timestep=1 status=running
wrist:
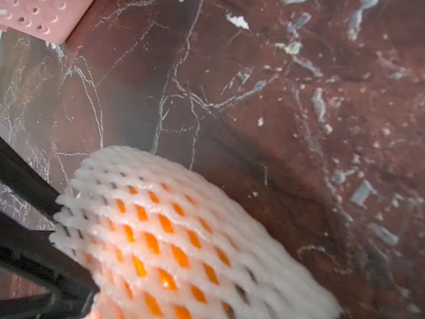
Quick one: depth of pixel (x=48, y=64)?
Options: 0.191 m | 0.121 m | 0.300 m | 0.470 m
0.300 m
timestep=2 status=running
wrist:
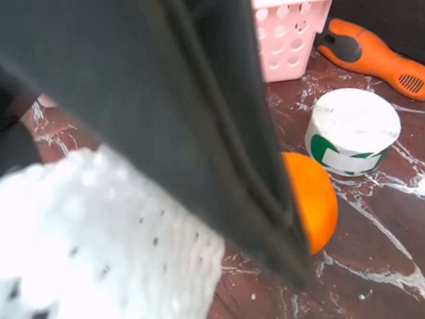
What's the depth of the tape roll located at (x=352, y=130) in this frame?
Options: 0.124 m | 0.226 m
0.226 m
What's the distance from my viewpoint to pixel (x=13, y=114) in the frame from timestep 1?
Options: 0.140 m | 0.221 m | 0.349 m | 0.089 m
0.349 m
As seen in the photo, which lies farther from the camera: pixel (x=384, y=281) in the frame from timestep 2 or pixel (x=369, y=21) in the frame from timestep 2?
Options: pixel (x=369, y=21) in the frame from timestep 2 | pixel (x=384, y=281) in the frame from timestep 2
pixel (x=369, y=21) in the frame from timestep 2
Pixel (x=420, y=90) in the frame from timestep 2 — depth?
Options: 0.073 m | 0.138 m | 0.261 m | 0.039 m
0.261 m
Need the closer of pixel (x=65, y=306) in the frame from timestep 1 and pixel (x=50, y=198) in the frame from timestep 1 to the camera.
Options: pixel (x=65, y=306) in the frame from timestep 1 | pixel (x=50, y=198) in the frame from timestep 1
pixel (x=65, y=306) in the frame from timestep 1
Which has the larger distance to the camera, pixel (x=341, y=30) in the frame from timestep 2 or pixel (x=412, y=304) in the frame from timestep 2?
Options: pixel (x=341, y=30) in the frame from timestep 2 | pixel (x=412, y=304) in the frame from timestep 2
pixel (x=341, y=30) in the frame from timestep 2
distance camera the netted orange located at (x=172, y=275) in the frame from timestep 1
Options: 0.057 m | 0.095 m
0.095 m
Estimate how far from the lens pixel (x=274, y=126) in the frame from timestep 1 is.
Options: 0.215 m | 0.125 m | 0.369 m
0.125 m
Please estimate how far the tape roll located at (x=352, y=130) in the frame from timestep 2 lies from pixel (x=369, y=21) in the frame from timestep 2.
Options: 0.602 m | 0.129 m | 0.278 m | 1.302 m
0.129 m
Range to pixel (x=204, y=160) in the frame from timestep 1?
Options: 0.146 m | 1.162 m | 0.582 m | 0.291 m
0.146 m
